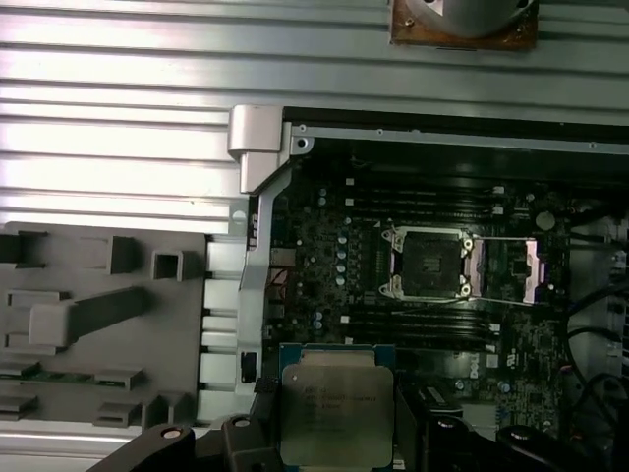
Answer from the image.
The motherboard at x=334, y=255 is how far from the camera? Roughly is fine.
around 40 centimeters
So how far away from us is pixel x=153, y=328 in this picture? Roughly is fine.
around 41 centimeters
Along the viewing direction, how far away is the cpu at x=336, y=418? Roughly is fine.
around 15 centimeters
